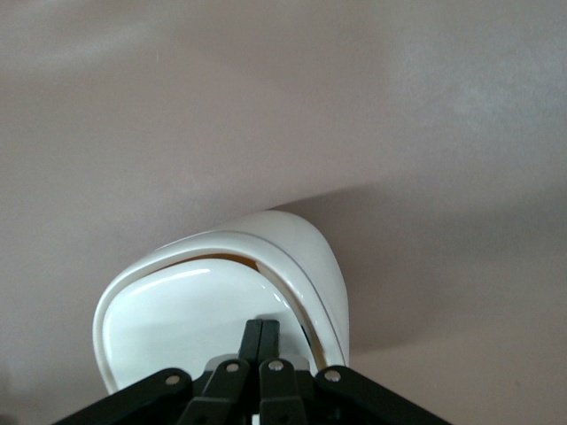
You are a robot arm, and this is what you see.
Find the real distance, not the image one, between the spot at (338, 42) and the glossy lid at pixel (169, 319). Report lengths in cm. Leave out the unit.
22.8
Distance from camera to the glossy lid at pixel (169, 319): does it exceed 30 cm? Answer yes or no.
No.
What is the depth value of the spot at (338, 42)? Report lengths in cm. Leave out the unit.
26.1
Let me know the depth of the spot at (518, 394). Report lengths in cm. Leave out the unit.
27.2
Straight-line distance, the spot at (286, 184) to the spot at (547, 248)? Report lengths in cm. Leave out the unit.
20.4
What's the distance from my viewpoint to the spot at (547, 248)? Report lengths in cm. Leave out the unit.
25.2
